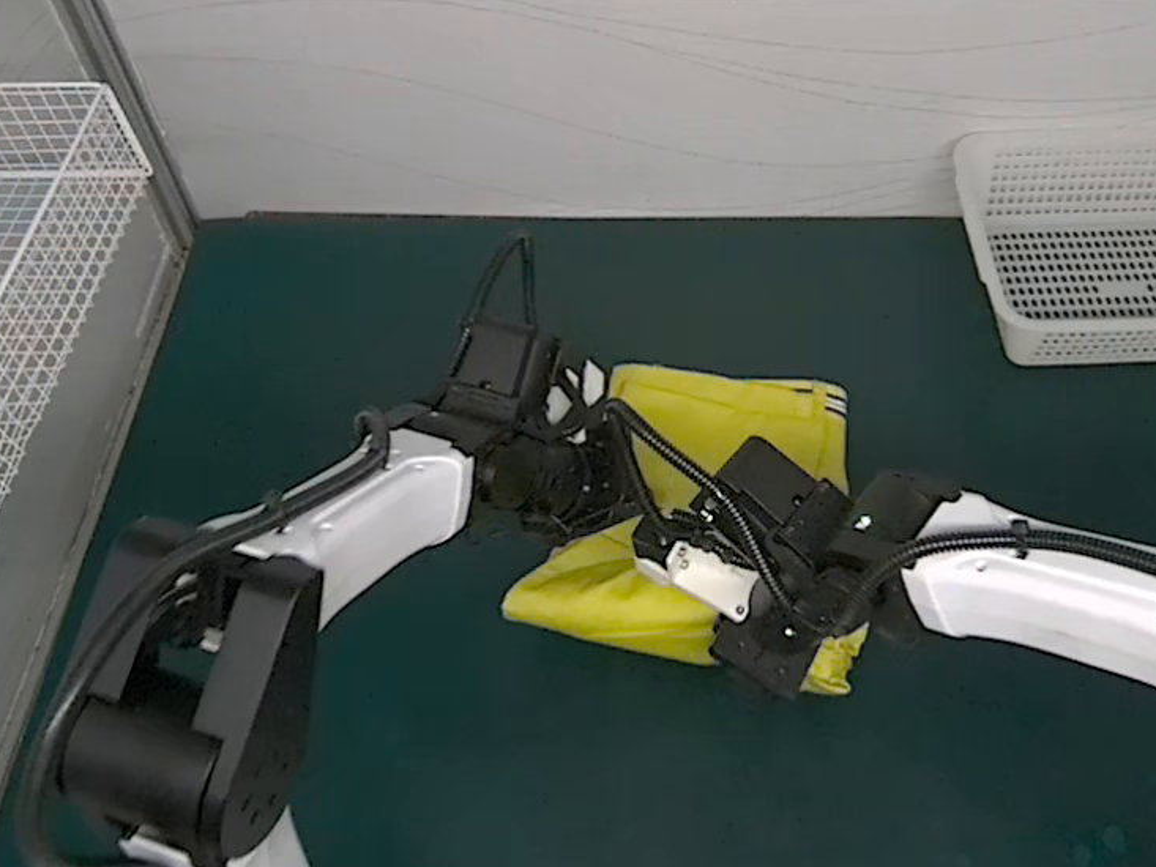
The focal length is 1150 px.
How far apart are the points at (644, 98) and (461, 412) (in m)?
0.482
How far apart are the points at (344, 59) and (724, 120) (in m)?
0.374
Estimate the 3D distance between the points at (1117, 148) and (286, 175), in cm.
86.9
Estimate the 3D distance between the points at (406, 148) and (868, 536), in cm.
73.6
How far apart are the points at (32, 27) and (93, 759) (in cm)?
74.7
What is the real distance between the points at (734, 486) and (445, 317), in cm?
23.5
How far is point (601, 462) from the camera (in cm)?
84.3
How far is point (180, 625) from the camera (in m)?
0.525
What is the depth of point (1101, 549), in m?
0.553
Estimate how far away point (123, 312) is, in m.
1.180
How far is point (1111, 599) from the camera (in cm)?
53.3
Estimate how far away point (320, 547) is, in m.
0.537
